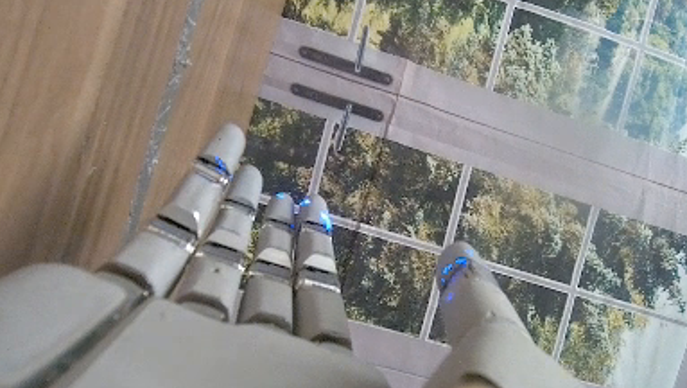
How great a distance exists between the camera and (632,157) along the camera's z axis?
56.6cm

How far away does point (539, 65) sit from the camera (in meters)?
0.560

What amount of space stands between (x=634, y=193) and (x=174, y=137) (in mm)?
602

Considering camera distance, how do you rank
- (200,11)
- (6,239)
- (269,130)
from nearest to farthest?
(6,239) < (200,11) < (269,130)

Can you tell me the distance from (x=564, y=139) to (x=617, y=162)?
8.6 cm

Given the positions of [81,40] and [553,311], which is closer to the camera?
[81,40]

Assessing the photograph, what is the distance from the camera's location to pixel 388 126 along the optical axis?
1.774 ft

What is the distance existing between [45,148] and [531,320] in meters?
0.579

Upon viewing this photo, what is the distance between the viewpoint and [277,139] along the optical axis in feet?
1.734

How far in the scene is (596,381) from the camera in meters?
0.561

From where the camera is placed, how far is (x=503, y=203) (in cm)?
55.3

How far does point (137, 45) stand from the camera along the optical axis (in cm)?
21.0

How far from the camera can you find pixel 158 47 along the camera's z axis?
232 millimetres

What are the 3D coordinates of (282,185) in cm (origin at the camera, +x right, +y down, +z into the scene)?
(-7.9, -0.8, 52.6)

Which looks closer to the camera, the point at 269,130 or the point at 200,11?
the point at 200,11

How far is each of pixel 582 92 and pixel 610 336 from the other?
326 mm

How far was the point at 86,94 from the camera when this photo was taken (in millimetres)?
179

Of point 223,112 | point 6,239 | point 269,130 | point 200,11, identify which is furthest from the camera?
point 269,130

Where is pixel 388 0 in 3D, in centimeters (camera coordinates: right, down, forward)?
(6.0, -23.2, 54.7)

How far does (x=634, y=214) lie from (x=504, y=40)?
11.60 inches

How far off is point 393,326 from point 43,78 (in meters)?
0.469

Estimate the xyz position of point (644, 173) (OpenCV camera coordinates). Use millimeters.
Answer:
(430, -26, 567)

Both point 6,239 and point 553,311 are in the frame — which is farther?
point 553,311
